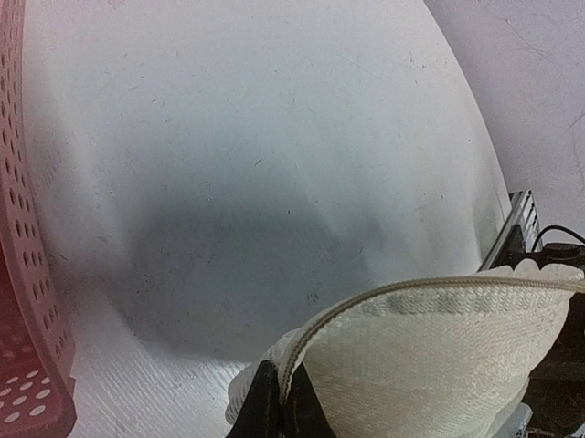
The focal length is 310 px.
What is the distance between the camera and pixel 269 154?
23.3cm

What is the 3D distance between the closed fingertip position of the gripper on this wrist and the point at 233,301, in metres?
0.119

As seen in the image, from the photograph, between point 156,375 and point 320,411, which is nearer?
point 320,411

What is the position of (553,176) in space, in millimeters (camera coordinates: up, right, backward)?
(67, 477, -409)

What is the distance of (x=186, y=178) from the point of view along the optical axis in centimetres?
20.1

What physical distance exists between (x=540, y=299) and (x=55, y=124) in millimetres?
311

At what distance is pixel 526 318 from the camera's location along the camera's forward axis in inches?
5.17

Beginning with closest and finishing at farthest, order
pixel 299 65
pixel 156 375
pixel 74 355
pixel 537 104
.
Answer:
pixel 74 355 < pixel 156 375 < pixel 299 65 < pixel 537 104

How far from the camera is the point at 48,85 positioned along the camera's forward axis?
0.157 metres

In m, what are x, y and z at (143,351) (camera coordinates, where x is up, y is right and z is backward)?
(-0.088, -0.091, -0.173)

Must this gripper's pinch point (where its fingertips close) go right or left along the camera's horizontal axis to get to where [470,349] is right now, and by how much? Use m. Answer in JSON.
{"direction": "right", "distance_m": 0.104}

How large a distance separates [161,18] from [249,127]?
11.7 cm

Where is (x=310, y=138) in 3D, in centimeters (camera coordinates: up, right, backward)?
(6.3, 2.1, -25.3)

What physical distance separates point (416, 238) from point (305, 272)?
141mm

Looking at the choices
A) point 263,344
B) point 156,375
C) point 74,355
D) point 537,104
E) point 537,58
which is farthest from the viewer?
point 537,104

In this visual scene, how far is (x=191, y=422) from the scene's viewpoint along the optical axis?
0.179 m

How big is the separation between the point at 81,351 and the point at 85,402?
0.120 ft

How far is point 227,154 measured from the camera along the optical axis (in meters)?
0.216

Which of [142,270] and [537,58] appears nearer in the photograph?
[142,270]

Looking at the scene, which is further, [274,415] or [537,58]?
[537,58]

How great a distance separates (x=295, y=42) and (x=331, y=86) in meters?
0.053

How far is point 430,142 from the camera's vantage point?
34.0cm

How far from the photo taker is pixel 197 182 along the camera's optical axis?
0.204m

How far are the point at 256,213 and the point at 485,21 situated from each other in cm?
49.8

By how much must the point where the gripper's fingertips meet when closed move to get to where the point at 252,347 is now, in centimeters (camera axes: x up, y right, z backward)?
(-4.3, -2.2, -11.6)

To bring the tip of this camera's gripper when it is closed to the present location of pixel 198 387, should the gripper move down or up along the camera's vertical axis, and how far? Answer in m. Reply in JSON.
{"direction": "down", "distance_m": 0.066}

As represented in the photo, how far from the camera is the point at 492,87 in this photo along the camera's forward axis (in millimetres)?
421
